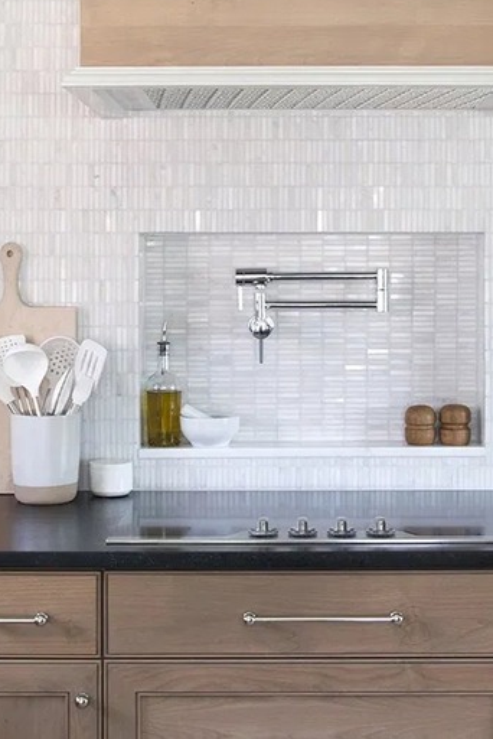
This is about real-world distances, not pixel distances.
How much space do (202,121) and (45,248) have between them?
450 millimetres

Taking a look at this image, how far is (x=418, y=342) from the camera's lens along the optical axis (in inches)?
124

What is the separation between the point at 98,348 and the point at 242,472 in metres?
0.43

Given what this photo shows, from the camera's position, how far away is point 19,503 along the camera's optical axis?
9.49ft

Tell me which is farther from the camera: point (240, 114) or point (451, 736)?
point (240, 114)

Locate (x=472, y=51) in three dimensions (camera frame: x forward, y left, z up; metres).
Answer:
(2.52, -0.43, 0.60)

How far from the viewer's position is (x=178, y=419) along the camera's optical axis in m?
3.09

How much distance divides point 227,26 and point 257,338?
832mm

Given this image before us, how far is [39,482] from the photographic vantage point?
284 centimetres

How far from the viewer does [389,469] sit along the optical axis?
3040mm

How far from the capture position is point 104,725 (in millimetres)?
2445

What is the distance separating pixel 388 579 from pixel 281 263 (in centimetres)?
94

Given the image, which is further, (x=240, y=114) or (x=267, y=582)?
(x=240, y=114)

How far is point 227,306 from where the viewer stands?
3.14 metres

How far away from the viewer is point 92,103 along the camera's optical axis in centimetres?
273

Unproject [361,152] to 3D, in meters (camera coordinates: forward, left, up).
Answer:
(3.00, -0.26, 0.48)

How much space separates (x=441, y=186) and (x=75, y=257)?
32.8 inches

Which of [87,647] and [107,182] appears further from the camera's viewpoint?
[107,182]

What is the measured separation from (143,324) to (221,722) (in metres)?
1.01

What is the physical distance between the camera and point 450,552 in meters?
2.43

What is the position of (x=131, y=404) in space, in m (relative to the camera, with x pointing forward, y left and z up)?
(3.02, 0.26, -0.08)
